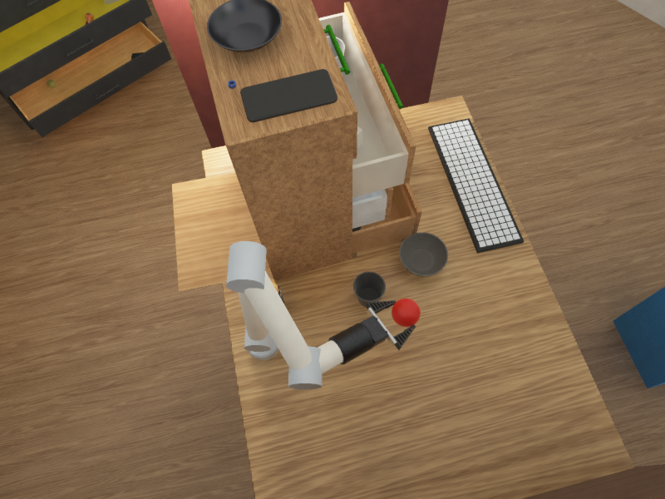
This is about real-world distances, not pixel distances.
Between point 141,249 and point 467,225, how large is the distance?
5.224 feet

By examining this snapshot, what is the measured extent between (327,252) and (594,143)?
6.230 feet

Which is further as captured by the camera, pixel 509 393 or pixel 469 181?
pixel 469 181

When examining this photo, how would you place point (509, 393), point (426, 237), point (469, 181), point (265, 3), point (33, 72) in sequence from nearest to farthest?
point (265, 3)
point (509, 393)
point (426, 237)
point (469, 181)
point (33, 72)

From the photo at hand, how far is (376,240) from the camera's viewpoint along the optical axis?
1.33 meters

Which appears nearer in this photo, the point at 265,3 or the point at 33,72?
the point at 265,3

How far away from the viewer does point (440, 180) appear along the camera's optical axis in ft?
4.79

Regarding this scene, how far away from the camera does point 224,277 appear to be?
134.6cm

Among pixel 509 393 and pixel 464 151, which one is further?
pixel 464 151

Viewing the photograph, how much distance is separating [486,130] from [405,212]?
147.1 cm

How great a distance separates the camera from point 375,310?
3.400ft

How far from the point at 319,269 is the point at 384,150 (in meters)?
0.38

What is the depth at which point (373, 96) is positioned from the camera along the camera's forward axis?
1.13 metres

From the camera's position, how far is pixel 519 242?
4.433 ft

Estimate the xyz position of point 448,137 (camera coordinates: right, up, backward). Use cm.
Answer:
(34.6, 33.4, -150.4)

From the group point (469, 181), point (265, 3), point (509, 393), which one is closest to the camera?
point (265, 3)

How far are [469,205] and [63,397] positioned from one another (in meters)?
1.78

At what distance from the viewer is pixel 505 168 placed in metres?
2.48

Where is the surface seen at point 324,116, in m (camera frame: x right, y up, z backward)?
(-0.013, 0.221, -0.839)

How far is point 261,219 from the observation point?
1046 millimetres

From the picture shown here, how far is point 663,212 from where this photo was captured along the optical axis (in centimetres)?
234.4

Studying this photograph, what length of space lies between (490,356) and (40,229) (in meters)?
2.17

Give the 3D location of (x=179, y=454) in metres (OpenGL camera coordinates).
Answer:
(-0.595, -0.795, -1.955)
